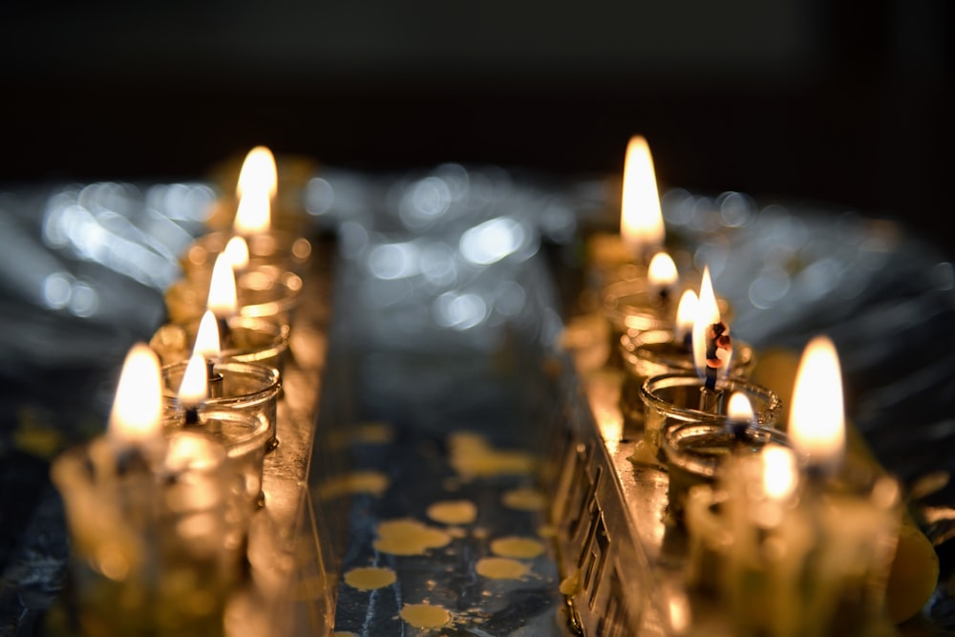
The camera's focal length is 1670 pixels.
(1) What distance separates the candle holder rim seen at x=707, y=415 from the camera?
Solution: 28.1 centimetres
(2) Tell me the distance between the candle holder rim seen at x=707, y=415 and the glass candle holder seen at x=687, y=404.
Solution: 2.0 centimetres
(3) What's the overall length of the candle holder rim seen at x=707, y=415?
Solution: 2.4 centimetres
